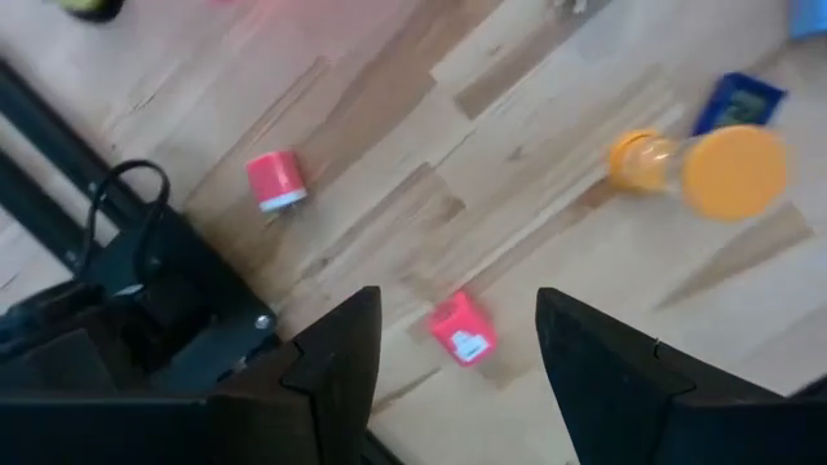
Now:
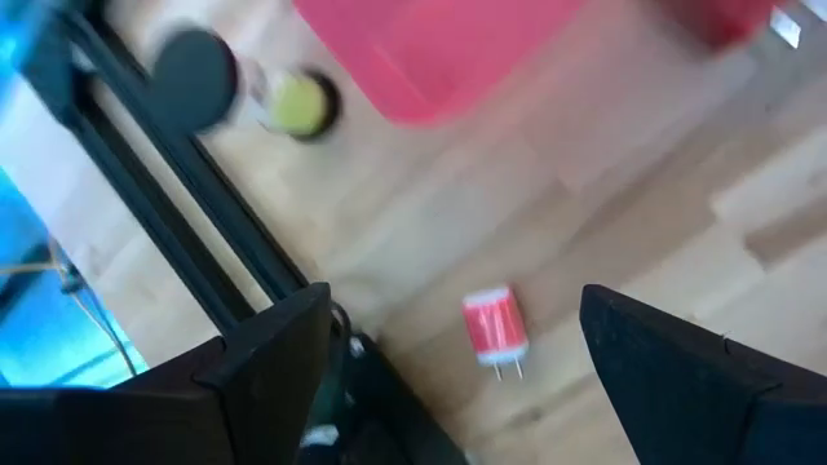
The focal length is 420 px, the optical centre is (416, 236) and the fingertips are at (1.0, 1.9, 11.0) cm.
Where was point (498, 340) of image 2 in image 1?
[275, 188]
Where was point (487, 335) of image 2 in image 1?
[266, 184]
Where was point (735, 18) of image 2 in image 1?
out of view
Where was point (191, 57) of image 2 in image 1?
out of view
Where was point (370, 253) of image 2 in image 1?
[167, 133]
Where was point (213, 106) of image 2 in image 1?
out of view
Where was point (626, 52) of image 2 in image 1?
out of view
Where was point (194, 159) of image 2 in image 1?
out of view
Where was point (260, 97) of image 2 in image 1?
out of view
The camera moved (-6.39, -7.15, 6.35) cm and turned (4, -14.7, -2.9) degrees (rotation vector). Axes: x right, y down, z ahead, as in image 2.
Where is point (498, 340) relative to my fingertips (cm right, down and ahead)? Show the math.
In image 1: (275, 188)
Lens distortion: small
Without the rotation = (275, 188) rotated by (-4, 14.7, 2.9) degrees = (390, 215)
Parallax in y = 215 - 340 = -125 px
Pixels from centre = 215 - 236 = -21 px
Depth = (focal length × move down - pixels from centre × move ahead) / parallax = (420 × (-7.15) - (-21) × 6.35) / (-125) = (-3003 - (-133.35)) / (-125) = -2869.65 / (-125) = 23.0 cm
Right of the camera = (x - centre x) × depth / focal length = (498 - 416) × 23.0 / 420 = 4.5 cm
Down from the camera = (y - centre y) × depth / focal length = (340 - 236) × 23.0 / 420 = 5.7 cm
Offset = (right, down, depth) - fingertips = (4.5, 5.7, 23.0) - (1.0, 1.9, 11.0) = (3.5, 3.8, 12.0) cm
Between the fingers? no
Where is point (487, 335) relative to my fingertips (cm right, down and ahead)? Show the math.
In image 1: (266, 184)
Lens distortion: small
Without the rotation = (266, 184) rotated by (-4, 14.7, 2.9) degrees = (382, 211)
Parallax in y = 211 - 335 = -124 px
Pixels from centre = 211 - 236 = -25 px
Depth = (focal length × move down - pixels from centre × move ahead) / parallax = (420 × (-7.15) - (-25) × 6.35) / (-124) = (-3003 - (-158.75)) / (-124) = -2844.25 / (-124) = 22.9 cm
Right of the camera = (x - centre x) × depth / focal length = (487 - 416) × 22.9 / 420 = 3.9 cm
Down from the camera = (y - centre y) × depth / focal length = (335 - 236) × 22.9 / 420 = 5.4 cm
Offset = (right, down, depth) - fingertips = (3.9, 5.4, 22.9) - (1.0, 1.9, 11.0) = (2.9, 3.5, 11.9) cm
Between the fingers? no
